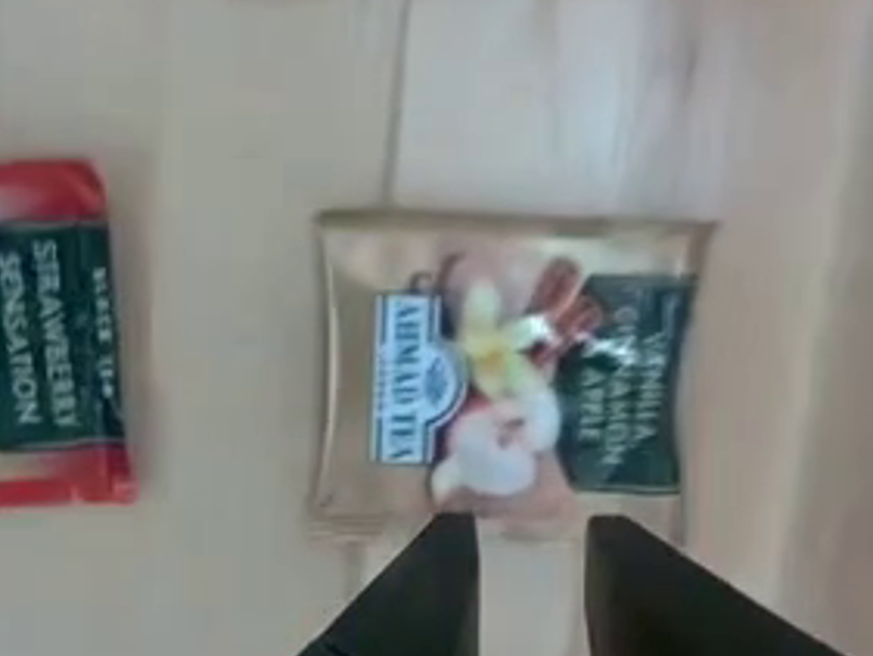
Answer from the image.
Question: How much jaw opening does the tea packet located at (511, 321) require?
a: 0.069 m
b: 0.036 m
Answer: a

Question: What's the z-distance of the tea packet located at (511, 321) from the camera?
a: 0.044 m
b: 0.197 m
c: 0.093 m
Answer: b

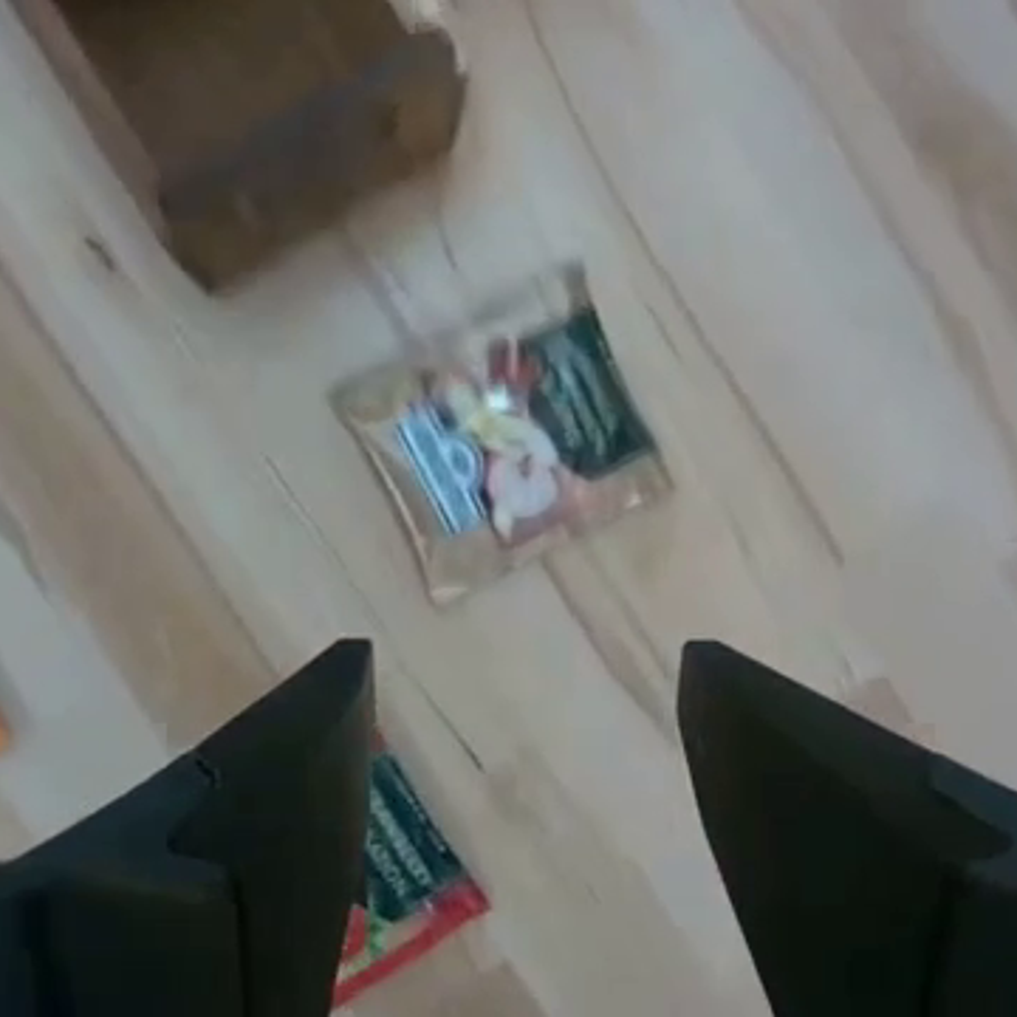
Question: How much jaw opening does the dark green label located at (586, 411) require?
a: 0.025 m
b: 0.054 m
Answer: a

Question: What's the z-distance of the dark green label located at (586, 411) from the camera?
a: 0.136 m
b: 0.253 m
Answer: b

